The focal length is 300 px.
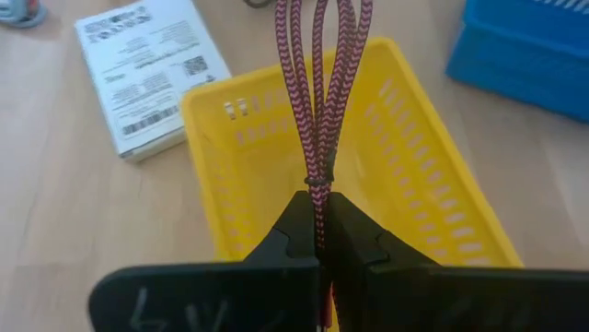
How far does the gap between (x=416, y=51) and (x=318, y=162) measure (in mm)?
171

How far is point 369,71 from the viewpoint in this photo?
0.543ft

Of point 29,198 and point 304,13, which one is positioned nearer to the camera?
point 29,198

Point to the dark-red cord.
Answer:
(318, 83)

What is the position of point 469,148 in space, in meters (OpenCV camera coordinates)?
(0.115, -0.012, 0.194)

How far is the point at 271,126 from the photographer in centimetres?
18.0

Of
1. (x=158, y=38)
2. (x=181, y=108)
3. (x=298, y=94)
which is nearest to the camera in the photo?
(x=298, y=94)

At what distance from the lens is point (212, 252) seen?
0.172m

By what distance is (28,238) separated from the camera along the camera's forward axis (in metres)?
0.175

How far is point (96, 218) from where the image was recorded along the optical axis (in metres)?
0.179

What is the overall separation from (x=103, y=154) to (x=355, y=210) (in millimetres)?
177

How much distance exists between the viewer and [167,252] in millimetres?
172

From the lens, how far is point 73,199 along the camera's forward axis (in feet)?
0.602

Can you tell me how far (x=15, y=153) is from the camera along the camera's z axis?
0.194 metres

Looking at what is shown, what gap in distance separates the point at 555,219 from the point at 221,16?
0.267 meters

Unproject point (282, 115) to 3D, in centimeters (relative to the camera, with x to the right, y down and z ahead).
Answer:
(-0.7, -3.0, 17.5)

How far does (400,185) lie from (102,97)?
0.640 feet

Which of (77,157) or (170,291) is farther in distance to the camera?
(77,157)
